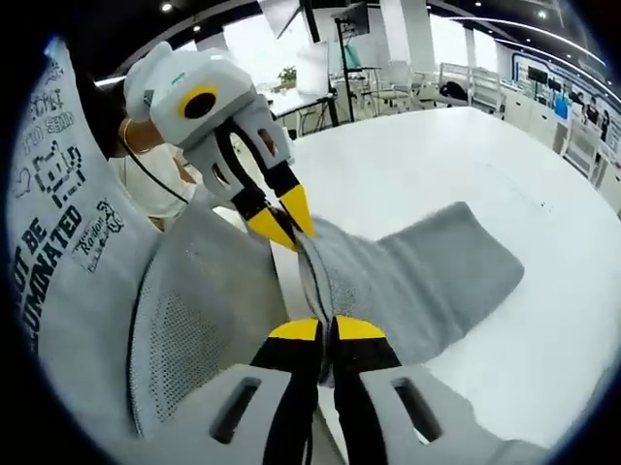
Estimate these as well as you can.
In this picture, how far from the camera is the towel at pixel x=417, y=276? approx. 25.1 centimeters
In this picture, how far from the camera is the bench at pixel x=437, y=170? approx. 42.4 centimeters
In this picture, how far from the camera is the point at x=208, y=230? approx. 26.3 centimeters
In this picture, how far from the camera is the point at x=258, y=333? approx. 23.5 centimeters
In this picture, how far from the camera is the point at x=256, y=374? approx. 5.4 centimeters
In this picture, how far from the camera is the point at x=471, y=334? approx. 18.2 centimeters
